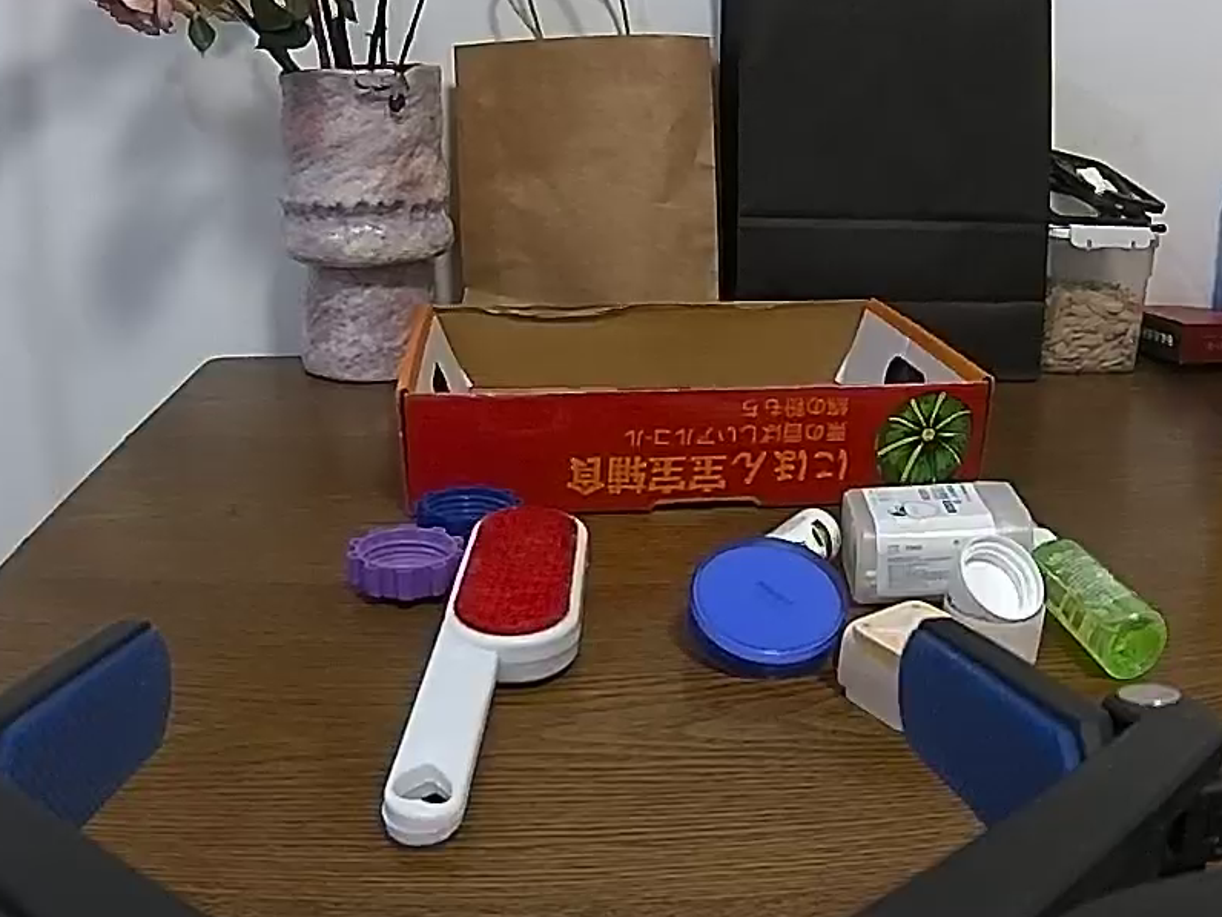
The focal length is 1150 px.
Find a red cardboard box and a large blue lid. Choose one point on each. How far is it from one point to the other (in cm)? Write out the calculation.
Red cardboard box: at (633, 406), depth ≈ 59.5 cm
Large blue lid: at (769, 607), depth ≈ 45.0 cm
Gap in the image plane ≈ 8.7 cm
Depth gap = 59.5 - 45.0 = 14.5 cm
Total distance = √(gap in the image plane² + depth gap²) = √(8.7² + 14.5²) = 16.9 cm
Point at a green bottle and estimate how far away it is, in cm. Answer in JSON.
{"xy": [1119, 627], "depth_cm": 41.4}
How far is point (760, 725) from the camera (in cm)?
41.1
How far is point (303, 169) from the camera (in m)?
0.834
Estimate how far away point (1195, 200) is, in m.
0.945
